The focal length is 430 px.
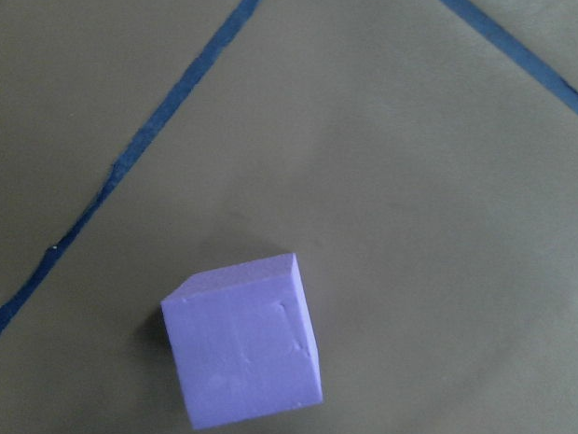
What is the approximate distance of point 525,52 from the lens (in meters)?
0.236

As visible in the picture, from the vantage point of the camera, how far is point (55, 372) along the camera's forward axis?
0.841 feet

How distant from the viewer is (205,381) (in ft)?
0.631

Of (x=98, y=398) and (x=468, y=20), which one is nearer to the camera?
(x=468, y=20)

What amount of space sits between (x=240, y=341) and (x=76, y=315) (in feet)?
0.395

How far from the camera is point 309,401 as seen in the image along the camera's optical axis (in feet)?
0.629

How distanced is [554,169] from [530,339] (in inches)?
3.85

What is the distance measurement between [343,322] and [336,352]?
0.018 metres

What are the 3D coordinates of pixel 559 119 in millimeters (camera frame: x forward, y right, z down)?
(238, 151, -54)

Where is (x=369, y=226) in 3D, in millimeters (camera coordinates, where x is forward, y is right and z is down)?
(245, 46, 5)

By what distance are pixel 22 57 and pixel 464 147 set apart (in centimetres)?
25.6

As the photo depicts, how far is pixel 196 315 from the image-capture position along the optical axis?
191mm

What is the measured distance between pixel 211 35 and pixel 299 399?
196 millimetres

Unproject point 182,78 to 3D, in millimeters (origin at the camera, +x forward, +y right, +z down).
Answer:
(244, -60, -78)

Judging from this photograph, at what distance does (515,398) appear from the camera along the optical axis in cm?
24.9

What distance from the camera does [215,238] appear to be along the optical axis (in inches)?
9.79

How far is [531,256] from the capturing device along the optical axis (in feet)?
0.799

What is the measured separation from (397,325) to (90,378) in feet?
0.600

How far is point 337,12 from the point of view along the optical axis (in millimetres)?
239
